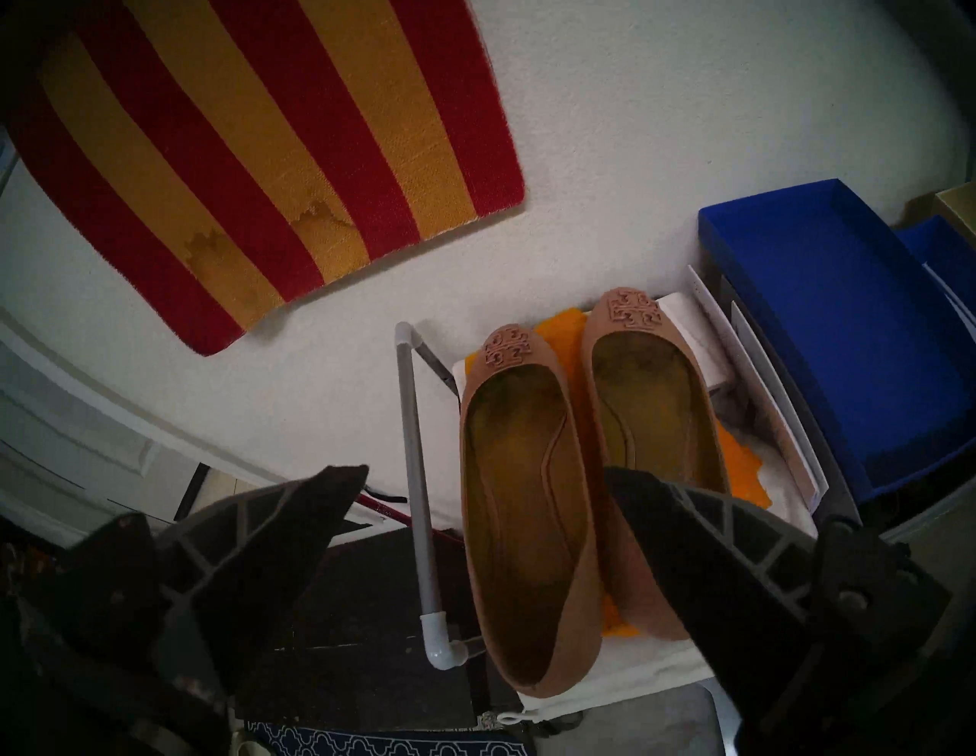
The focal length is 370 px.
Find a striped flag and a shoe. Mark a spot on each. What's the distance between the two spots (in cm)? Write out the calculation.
Striped flag: pixel (238, 151), depth: about 23.7 cm
Shoe: pixel (530, 542), depth: about 23.2 cm
Difference across the image: about 34.3 cm
Depth difference = 23.7 - 23.2 = 0.5 cm
Total distance = sqrt(difference across the image^2 + depth difference^2) = sqrt(34.3^2 + 0.5^2) = 34.3 cm
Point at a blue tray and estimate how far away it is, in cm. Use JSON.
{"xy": [835, 321], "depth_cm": 27.3}
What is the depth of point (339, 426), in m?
0.553
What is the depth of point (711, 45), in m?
0.226
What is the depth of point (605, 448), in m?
0.250
